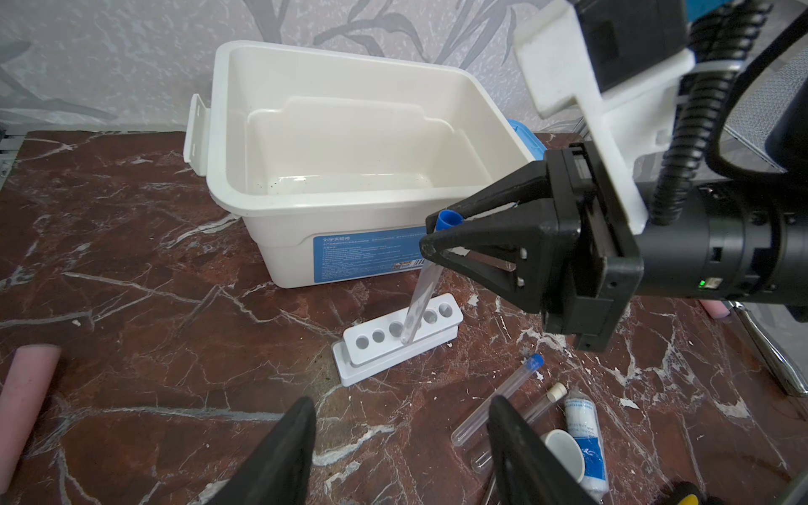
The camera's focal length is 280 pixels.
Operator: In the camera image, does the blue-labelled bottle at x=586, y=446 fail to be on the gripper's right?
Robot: no
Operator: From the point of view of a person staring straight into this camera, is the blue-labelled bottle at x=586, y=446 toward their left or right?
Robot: left
